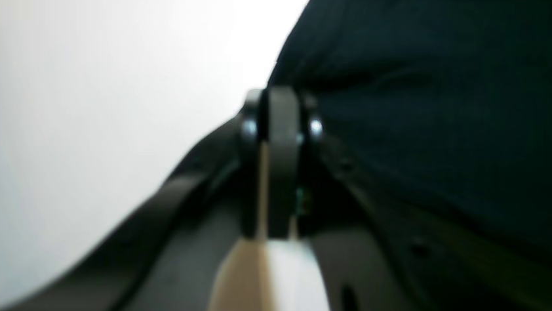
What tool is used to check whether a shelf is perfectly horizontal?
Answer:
A spirit level
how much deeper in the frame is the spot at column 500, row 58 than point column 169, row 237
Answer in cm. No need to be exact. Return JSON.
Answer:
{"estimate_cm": 10}
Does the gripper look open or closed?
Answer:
It looks closed.
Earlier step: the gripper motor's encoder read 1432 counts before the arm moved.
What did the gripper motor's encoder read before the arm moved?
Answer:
1432 counts
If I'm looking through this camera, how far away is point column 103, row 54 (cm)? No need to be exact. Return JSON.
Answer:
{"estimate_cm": 19}
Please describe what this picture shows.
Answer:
A blurry close-up shows a dark gripper in the middle, with what looks like dark fabric spreading to the right and a bright white area on the left.
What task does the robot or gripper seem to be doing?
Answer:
Probably handling dark fabric.
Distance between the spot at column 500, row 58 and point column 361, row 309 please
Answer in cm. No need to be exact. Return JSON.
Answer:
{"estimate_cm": 15}
